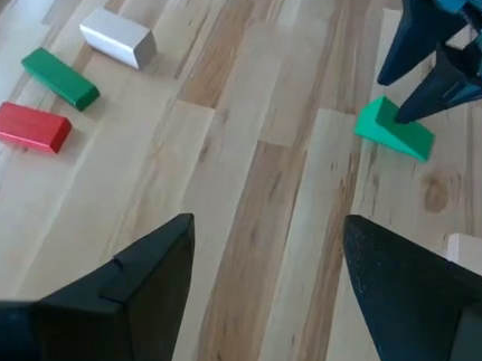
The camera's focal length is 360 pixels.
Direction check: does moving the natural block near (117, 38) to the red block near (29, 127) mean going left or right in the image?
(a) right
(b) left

b

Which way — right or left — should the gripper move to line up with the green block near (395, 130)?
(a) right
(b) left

a

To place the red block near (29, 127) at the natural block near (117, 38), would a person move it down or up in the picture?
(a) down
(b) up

b

